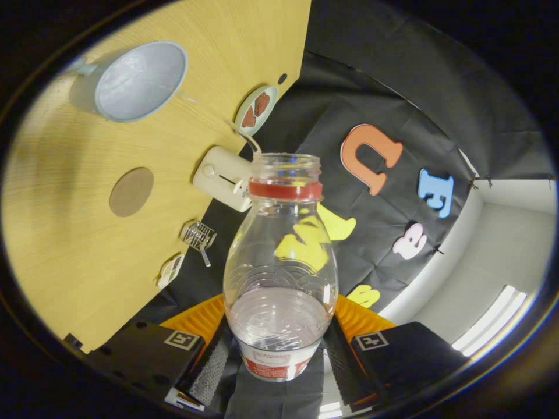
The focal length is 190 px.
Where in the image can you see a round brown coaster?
(131, 191)

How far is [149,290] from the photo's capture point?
1.657 ft

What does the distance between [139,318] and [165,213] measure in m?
0.907

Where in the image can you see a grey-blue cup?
[139, 80]

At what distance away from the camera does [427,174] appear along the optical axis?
2.842 ft

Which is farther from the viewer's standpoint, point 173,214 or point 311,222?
point 173,214

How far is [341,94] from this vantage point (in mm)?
721

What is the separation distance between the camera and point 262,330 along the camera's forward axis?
7.3 cm

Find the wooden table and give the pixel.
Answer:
[75, 244]

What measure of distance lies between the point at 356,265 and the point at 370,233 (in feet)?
0.749

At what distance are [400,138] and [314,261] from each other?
105.8cm

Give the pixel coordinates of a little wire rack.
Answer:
[199,235]

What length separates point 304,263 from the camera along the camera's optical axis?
0.077m

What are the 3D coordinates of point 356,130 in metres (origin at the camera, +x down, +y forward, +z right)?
(-0.429, 0.776, 0.361)

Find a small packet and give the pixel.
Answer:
(170, 270)

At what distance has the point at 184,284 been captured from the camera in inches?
34.89

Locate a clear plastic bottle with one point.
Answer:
(280, 256)

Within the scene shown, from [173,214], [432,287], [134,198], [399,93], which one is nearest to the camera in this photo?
[134,198]

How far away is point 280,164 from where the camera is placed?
7.9 centimetres

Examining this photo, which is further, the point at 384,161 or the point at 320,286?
the point at 384,161

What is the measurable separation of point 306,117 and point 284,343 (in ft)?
2.867

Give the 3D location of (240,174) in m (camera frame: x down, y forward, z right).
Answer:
(-0.098, 0.446, -0.093)

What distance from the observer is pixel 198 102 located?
27.0cm
